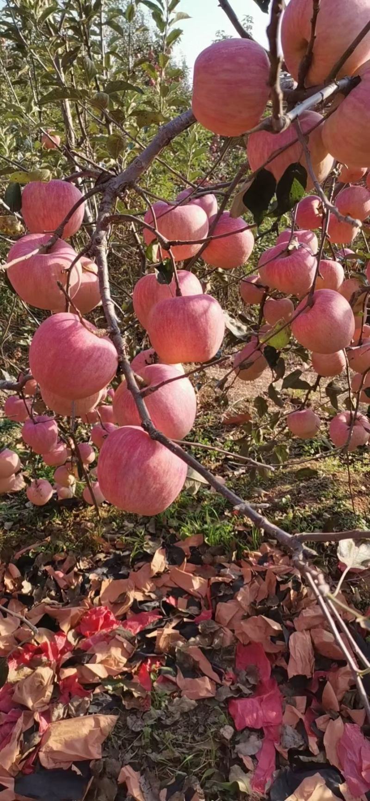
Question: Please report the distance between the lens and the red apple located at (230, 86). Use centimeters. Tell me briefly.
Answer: Around 48.6 centimeters.

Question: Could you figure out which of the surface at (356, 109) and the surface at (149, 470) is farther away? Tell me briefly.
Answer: The more distant is the surface at (149, 470).

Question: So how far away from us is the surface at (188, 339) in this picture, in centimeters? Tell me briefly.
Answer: 66.5 centimeters, roughly.

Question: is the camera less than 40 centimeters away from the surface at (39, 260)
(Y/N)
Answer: N

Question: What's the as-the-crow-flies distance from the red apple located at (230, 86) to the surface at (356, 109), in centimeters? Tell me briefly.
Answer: It comes to 10.1 centimeters.

